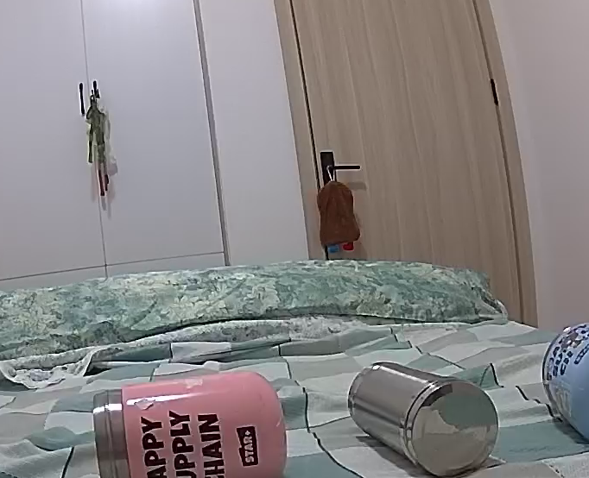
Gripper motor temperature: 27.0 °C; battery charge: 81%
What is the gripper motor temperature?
27.0 °C
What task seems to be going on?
The robot seems to be handling cups or flasks lying on a bed.
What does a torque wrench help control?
How tightly a bolt is fastened
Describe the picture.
A pink container, a shiny silver one and part of a blue one lie on a checked bed cover, with white cabinet doors and a wooden door behind.
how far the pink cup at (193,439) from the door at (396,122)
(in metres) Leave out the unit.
2.27
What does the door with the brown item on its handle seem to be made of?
Light wood or wood-look panel
